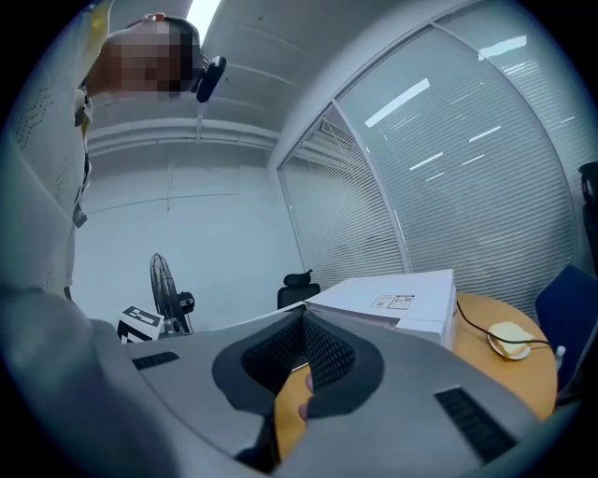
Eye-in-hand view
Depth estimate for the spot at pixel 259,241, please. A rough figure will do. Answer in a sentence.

The depth of the spot at pixel 259,241 is 176 cm.

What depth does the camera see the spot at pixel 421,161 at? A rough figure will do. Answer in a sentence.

The camera is separated from the spot at pixel 421,161 by 63 cm.

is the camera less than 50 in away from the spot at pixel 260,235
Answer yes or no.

no

